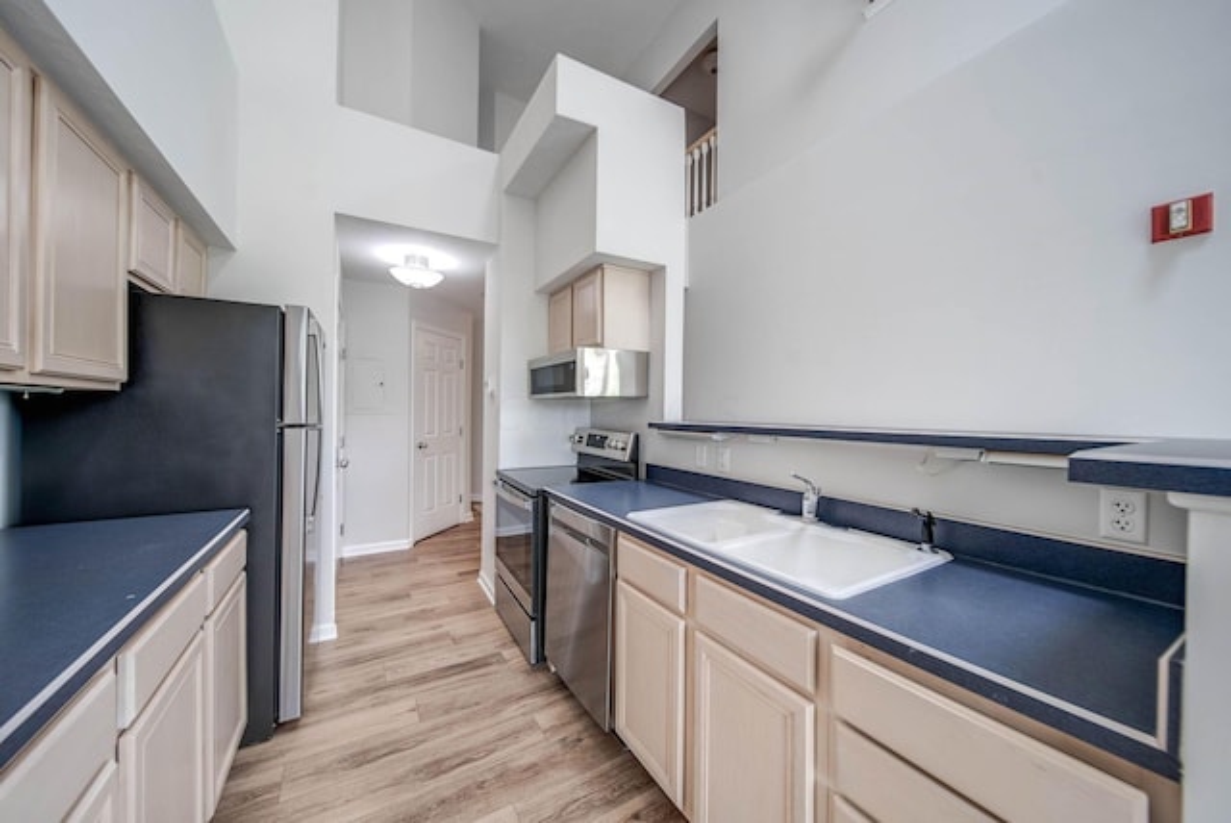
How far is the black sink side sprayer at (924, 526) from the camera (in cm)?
134.4
